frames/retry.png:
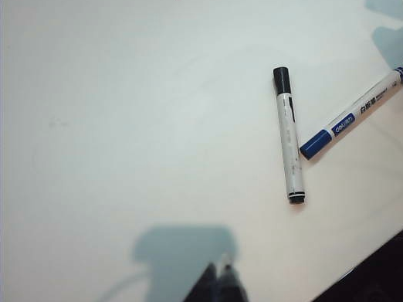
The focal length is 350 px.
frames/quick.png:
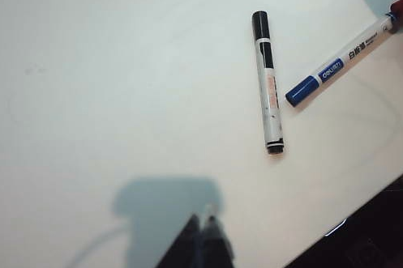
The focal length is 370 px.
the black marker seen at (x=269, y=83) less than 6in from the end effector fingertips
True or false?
false
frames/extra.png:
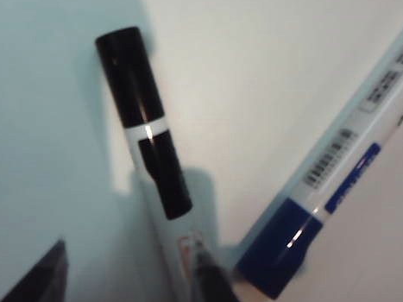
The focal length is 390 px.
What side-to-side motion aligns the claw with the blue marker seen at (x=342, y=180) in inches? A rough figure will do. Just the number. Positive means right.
3
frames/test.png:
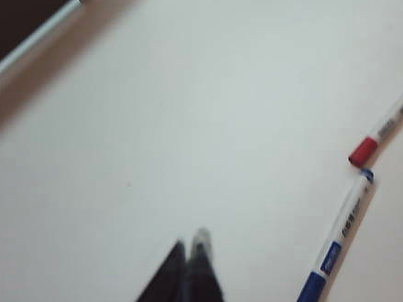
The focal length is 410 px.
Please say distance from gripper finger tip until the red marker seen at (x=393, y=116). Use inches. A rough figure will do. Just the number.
16
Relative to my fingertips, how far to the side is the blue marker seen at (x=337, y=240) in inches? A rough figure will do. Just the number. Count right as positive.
4
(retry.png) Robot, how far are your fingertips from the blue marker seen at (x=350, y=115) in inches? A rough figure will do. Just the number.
11
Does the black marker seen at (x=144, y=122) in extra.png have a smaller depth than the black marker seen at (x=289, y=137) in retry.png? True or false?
true
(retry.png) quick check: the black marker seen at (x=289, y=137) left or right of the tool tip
right
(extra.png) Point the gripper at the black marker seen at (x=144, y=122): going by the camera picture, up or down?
up
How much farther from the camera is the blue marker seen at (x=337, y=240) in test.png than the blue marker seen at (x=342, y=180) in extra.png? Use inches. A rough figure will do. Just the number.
10
